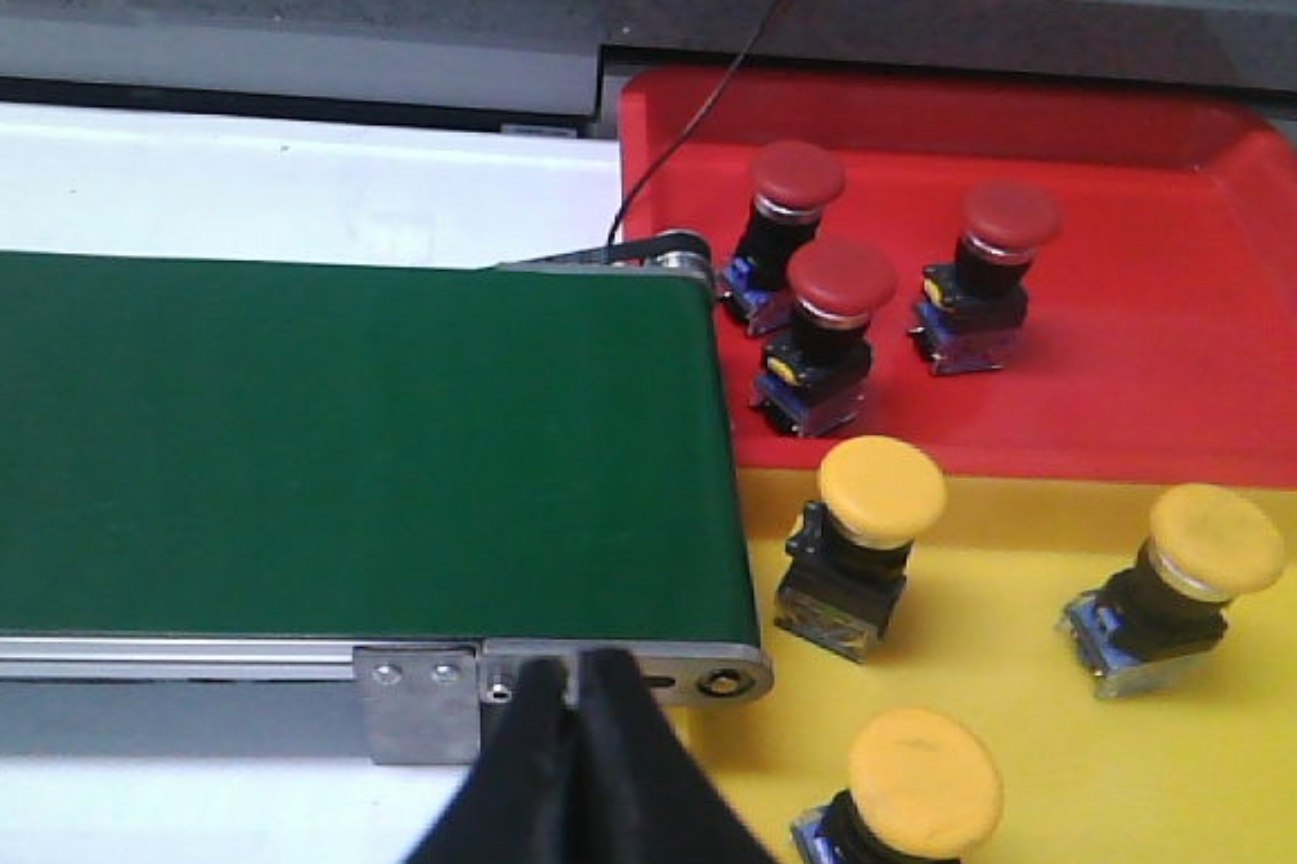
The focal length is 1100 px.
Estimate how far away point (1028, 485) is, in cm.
39.4
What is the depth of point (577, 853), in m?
0.089
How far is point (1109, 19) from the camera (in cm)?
50.1
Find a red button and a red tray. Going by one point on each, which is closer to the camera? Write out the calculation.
Red button: pixel (795, 173), depth ≈ 42.5 cm
Red tray: pixel (1154, 369), depth ≈ 47.3 cm
Comparison: 42.5 < 47.3
Closer to the camera: red button
